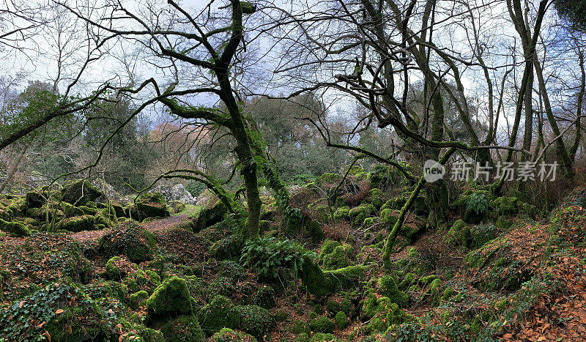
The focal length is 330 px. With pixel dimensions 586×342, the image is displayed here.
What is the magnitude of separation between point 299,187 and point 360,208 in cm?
430

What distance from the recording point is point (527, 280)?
4.84m

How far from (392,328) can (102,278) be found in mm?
4329

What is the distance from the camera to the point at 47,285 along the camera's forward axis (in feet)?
11.8

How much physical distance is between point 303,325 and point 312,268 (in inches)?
48.1

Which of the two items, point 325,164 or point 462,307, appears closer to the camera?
point 462,307

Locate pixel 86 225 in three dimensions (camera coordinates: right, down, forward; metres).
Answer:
(-6.94, 1.84, 11.21)

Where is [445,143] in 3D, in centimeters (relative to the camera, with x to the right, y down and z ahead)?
(249, -44, 545)

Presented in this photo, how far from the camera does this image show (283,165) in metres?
19.6

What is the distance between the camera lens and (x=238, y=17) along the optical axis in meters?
5.86

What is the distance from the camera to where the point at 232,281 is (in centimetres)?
638

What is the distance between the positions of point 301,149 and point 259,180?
12064 millimetres

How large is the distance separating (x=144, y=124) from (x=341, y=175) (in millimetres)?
12394

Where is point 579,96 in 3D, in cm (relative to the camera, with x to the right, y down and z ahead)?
(734, -191, 855)

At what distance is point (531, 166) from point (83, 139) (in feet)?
57.5

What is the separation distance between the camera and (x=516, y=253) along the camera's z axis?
5316 millimetres

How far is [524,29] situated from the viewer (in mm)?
7887

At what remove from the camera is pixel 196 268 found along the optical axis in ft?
23.0

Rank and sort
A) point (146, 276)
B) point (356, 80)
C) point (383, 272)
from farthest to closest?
point (383, 272) > point (146, 276) > point (356, 80)

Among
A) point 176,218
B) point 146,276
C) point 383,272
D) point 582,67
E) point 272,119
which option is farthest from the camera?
point 272,119

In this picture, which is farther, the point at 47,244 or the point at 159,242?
the point at 159,242

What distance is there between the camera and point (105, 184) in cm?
1509

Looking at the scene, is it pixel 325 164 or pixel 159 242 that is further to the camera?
pixel 325 164
